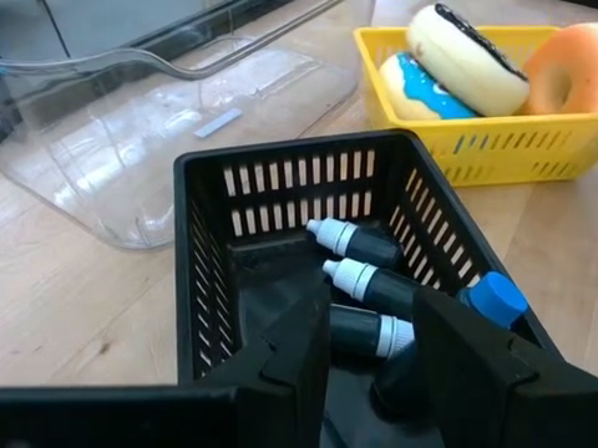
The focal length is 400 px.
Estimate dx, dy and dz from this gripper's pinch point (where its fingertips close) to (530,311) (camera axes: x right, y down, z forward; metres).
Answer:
(0.058, 0.009, 0.019)

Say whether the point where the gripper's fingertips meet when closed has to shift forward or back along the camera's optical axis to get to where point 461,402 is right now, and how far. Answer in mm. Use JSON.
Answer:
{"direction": "back", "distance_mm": 35}

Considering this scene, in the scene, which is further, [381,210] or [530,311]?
[381,210]

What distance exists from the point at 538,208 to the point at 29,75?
0.25 m

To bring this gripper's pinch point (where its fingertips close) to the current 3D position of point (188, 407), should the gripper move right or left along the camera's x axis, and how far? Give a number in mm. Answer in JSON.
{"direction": "left", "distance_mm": 29}

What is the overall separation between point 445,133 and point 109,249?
0.18m

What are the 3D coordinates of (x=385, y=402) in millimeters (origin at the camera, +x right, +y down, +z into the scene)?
(34, 70, 153)

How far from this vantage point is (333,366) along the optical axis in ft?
0.56

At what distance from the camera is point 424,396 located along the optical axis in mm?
140

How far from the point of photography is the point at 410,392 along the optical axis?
0.14 meters

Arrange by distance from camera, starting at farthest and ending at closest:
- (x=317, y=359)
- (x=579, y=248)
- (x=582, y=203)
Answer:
(x=582, y=203) → (x=579, y=248) → (x=317, y=359)

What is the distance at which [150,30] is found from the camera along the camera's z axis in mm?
364

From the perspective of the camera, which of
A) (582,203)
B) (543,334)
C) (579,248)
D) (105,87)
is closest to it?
(543,334)

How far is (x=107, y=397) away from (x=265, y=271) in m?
0.17

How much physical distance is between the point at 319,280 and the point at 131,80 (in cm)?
11.6

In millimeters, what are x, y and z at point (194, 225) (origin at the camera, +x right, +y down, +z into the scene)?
(-41, 1, 166)

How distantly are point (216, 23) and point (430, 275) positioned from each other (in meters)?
0.30

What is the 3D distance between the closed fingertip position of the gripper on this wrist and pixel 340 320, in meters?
0.06

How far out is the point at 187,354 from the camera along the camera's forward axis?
12.1cm

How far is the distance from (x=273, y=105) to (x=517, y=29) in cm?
17.5

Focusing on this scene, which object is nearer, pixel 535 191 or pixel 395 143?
pixel 395 143

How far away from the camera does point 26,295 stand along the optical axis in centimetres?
19.7

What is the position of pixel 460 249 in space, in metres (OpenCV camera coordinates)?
(0.066, 0.010, 0.159)

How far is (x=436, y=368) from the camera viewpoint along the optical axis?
3.33 inches

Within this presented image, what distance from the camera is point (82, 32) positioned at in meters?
0.37

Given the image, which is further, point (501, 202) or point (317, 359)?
point (501, 202)

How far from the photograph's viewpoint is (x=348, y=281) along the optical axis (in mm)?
183
